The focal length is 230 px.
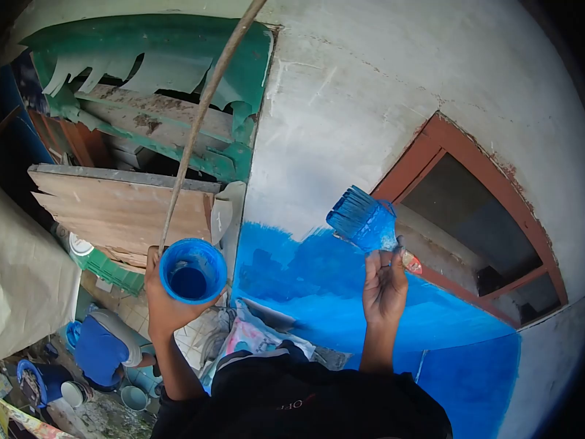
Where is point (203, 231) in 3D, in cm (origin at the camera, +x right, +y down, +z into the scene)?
(-27.9, 3.6, 67.1)

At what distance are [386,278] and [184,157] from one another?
0.333m

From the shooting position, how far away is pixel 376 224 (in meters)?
0.287

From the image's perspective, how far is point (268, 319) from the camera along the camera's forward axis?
72.49 inches

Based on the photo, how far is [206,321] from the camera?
2.096m

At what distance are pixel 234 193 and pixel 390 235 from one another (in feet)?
1.283

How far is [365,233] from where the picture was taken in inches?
11.44

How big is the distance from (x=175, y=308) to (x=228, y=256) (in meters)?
0.688

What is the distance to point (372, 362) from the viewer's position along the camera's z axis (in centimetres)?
33.2

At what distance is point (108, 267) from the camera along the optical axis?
1407 mm

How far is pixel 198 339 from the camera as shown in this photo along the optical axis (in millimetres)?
1981

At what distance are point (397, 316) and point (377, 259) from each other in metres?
0.099

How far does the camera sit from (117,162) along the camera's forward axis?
91.5 cm

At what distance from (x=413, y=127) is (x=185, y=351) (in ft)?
8.179

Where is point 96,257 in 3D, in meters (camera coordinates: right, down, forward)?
(-1.481, 0.296, 1.213)

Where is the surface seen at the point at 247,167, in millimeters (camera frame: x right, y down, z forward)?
(-96, -111, 468)

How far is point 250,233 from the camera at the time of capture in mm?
689

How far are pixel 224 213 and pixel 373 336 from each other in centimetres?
42.0
